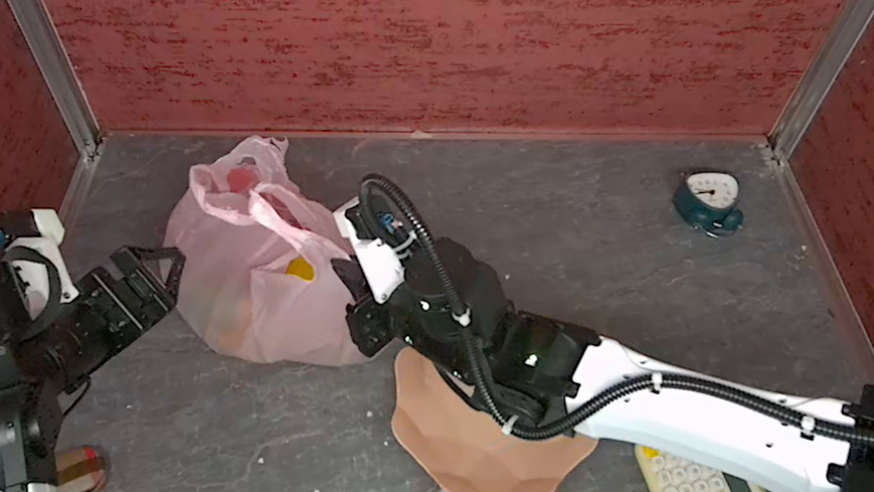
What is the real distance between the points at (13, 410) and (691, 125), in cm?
113.1
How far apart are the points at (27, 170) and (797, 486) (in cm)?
105.4
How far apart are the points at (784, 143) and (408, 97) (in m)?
0.66
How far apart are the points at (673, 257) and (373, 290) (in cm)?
61.9
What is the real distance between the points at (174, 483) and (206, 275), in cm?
24.9
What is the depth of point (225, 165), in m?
0.85
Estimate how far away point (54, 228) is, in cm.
61.6
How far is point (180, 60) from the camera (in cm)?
115.6
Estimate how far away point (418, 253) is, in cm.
58.3
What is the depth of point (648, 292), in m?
1.05
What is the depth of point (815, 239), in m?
1.18
